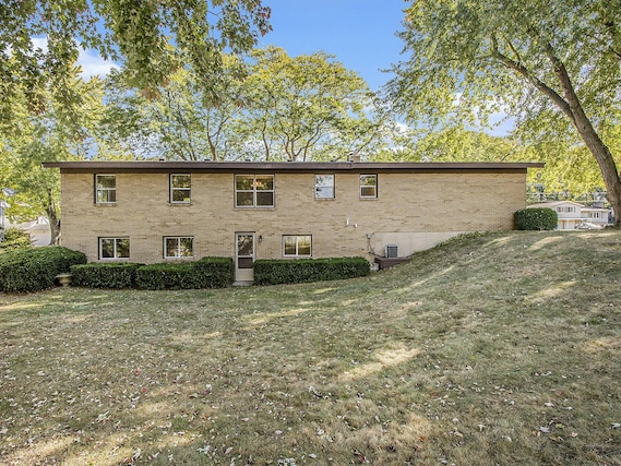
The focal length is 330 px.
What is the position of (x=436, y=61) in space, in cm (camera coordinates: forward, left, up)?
(1221, -452, 622)

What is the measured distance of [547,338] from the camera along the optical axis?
16.8ft

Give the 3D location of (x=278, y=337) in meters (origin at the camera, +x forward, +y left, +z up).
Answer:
(6.40, 0.63, -2.03)

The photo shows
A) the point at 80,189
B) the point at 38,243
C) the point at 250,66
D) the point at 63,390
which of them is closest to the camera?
the point at 63,390

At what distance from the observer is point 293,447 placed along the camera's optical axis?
125 inches

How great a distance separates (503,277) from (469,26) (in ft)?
23.5

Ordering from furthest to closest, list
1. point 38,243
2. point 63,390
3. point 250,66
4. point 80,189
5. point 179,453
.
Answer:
point 38,243
point 250,66
point 80,189
point 63,390
point 179,453

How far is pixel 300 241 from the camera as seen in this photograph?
14.9 metres

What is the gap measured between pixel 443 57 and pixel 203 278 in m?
11.6

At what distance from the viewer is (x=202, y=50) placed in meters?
5.90

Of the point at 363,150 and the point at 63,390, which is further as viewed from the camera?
the point at 363,150

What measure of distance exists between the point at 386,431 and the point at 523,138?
16.9 meters

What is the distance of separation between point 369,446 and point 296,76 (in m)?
22.3

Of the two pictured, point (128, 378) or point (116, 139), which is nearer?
point (128, 378)

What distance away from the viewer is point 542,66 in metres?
12.2

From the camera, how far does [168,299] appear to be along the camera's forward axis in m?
10.3

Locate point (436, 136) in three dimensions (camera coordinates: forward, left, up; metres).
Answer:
(17.93, -6.64, 5.11)

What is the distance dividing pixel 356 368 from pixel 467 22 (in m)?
10.1

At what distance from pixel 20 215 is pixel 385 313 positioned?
32971 millimetres

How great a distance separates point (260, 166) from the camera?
46.0ft

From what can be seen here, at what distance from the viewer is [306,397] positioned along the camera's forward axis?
4.11m

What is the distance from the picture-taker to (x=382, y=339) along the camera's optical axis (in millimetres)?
5963

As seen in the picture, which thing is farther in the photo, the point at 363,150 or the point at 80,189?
the point at 363,150
